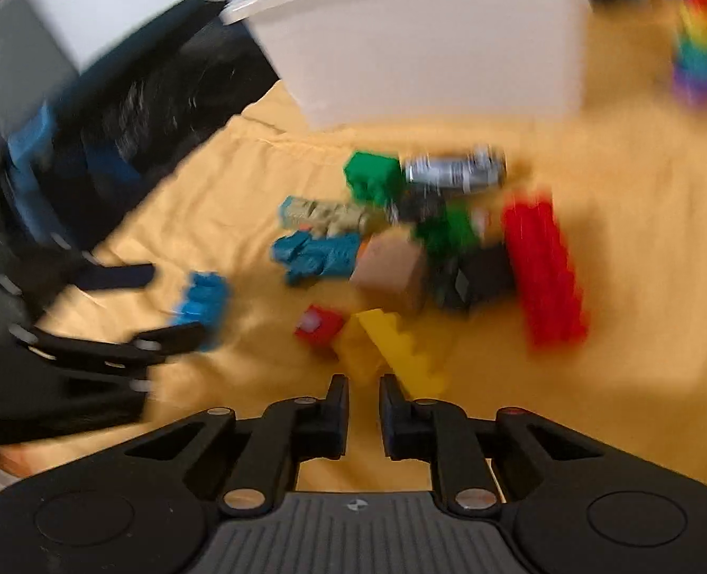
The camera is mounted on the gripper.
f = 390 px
Between the spot at pixel (646, 406) and the yellow brick at (394, 349), the distance is 11.5 cm.
Between the spot at pixel (530, 201) and the spot at pixel (312, 16), the distance is 19.5 cm.
Between the spot at pixel (272, 451) and the spot at pixel (128, 181), the distance is 84.0 cm.
Between the spot at pixel (311, 382) and the spot at pixel (597, 392), the distance is 13.7 cm.
In camera coordinates, the yellow brick at (394, 349) has a depth of 15.0 cm.
The spot at pixel (646, 406) has a depth from the camera of 13.0 cm.
